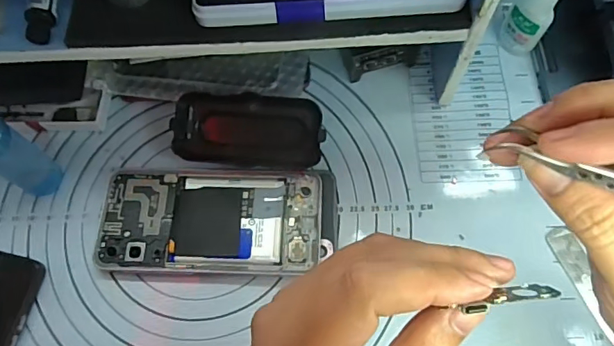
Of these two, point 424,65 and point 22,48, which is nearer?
point 22,48

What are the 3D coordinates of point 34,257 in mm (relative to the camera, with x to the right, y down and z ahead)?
(-196, 61, 351)

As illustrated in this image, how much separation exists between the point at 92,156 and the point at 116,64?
77mm

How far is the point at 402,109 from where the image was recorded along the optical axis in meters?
0.390

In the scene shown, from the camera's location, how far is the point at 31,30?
1.000 feet

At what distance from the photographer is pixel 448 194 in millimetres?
360

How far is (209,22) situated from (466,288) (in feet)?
0.733

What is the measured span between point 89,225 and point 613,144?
336 millimetres

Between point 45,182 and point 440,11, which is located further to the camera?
point 45,182

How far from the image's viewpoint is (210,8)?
299 millimetres

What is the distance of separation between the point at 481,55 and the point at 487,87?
0.029 meters

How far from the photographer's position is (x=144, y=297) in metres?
0.340

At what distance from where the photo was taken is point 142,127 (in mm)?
391

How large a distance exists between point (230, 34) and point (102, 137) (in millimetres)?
153

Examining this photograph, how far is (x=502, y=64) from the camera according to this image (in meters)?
0.398

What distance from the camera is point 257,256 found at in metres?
0.339

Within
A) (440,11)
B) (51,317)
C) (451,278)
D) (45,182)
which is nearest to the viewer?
(451,278)

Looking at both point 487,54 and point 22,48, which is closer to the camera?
point 22,48

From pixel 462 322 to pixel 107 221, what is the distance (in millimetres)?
268

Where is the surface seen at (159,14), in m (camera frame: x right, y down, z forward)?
(-0.096, -0.103, 0.317)

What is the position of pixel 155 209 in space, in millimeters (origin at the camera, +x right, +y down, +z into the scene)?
(-110, 27, 355)

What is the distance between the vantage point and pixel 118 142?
38.7 cm

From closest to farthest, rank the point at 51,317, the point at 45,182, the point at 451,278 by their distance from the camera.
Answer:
the point at 451,278, the point at 51,317, the point at 45,182
